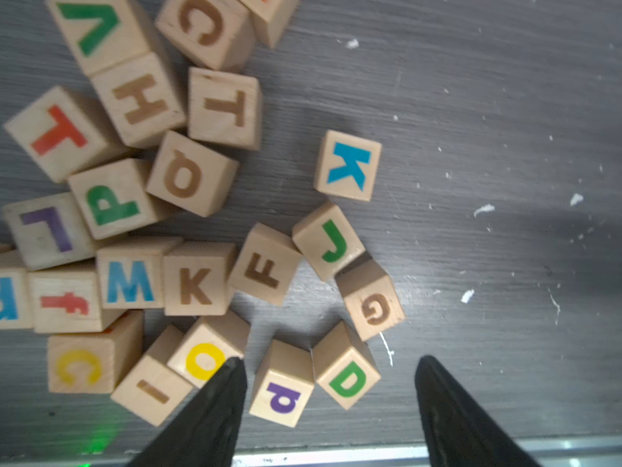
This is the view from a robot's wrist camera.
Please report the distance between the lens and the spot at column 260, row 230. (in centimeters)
14.4 cm.
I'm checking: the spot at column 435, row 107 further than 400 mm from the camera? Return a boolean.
false
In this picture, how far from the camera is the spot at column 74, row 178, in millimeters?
It's roughly 121 mm from the lens.
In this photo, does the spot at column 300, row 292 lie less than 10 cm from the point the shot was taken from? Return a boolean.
false
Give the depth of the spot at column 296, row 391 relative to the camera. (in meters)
0.151 m from the camera.
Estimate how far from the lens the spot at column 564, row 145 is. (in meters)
That's 0.172 m.
